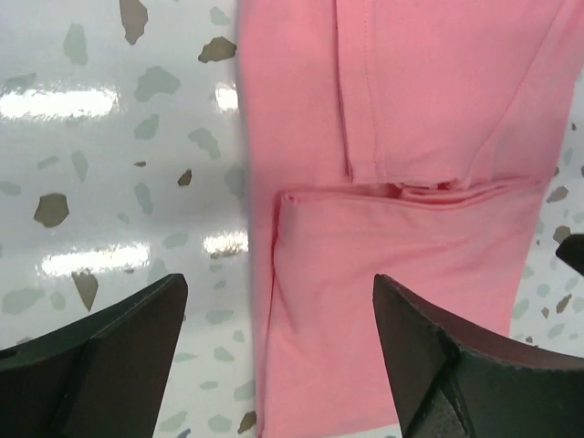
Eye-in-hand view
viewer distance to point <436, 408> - 3.3 in
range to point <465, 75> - 8.6 in
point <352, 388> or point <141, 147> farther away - point <352, 388>
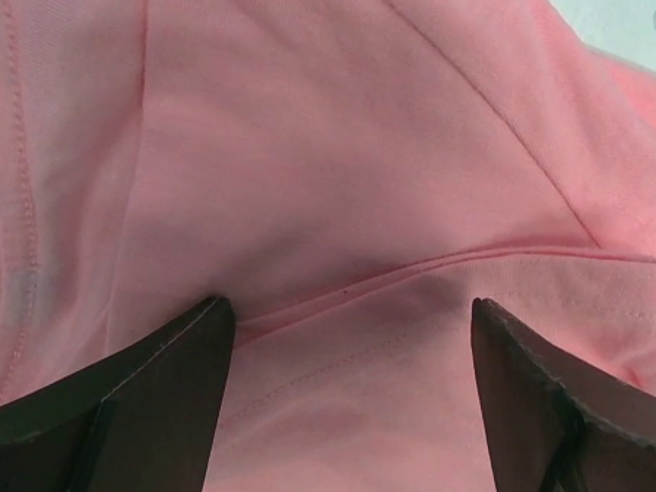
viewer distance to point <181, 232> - 5.3 in
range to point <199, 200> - 5.2 in
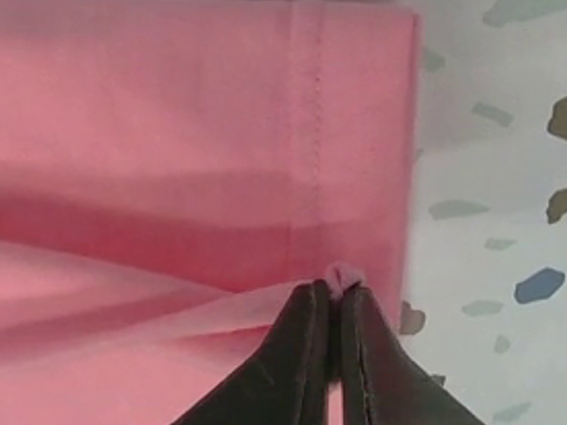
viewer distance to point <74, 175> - 7.4 in
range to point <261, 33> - 6.6 in
